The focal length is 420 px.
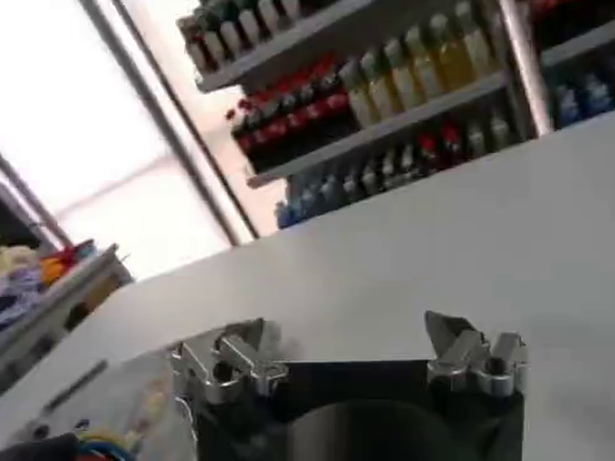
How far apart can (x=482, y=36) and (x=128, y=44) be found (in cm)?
170.6

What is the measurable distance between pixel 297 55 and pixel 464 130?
693 millimetres

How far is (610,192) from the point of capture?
32.8cm

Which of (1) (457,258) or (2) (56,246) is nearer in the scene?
(1) (457,258)

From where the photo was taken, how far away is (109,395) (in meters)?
0.46

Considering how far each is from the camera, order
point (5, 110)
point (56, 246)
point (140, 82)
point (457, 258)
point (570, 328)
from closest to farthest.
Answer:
point (570, 328)
point (457, 258)
point (140, 82)
point (5, 110)
point (56, 246)

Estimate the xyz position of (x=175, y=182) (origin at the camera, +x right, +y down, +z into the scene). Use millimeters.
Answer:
(-739, -271, 2403)

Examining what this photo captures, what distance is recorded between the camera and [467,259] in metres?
0.35

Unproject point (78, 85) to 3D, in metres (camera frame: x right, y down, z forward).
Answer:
(-1.205, -0.761, 2.271)

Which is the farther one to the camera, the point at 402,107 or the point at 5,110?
the point at 5,110

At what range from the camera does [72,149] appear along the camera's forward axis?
2.49 m

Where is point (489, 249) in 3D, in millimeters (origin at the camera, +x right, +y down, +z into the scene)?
(156, 17, 344)

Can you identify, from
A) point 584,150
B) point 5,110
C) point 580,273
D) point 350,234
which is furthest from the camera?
point 5,110

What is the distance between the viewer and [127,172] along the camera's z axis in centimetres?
246.2

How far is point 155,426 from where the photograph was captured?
0.37 metres

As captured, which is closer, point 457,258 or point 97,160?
point 457,258

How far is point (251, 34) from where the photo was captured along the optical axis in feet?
4.28

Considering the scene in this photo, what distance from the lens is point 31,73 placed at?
7.563ft

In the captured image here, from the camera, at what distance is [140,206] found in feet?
8.38

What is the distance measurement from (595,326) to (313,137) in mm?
1227

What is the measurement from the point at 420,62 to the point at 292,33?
38.5 centimetres

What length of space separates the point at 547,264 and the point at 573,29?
3.433 ft

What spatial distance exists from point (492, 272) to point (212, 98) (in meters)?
1.99
